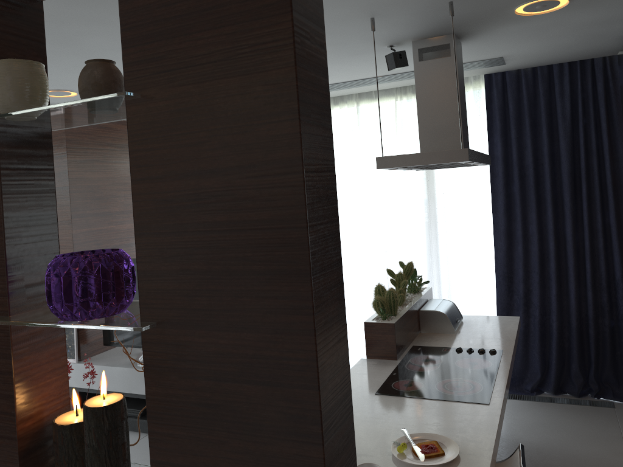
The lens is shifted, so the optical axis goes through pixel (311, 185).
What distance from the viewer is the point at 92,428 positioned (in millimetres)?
829

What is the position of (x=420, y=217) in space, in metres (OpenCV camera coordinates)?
(0.94, 0.28, 4.66)

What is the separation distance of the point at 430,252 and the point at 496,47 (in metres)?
1.84

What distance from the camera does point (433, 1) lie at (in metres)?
2.49

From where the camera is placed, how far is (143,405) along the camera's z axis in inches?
160

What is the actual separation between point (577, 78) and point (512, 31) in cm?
132

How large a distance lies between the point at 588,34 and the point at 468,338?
6.55 ft

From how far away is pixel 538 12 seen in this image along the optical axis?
2.77m

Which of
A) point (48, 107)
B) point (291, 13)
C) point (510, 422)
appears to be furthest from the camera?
point (510, 422)

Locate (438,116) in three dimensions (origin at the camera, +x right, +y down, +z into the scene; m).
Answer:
(0.73, -0.40, 3.10)

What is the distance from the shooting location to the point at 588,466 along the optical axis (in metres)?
3.13

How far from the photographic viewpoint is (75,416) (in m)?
0.90

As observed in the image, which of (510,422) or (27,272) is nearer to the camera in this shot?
(27,272)

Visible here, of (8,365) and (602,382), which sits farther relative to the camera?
(602,382)

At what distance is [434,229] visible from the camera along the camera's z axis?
4578 mm

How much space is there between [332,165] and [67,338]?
13.8ft

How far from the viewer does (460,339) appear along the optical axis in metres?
3.23

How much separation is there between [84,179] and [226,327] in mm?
4114

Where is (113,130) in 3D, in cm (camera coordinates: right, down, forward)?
(-175, -49, 476)

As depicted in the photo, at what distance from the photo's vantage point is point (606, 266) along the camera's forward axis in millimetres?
4017

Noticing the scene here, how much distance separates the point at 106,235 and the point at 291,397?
4288 mm

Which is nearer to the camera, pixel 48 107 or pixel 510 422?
pixel 48 107

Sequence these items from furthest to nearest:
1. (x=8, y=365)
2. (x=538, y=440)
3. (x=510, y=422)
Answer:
(x=510, y=422), (x=538, y=440), (x=8, y=365)
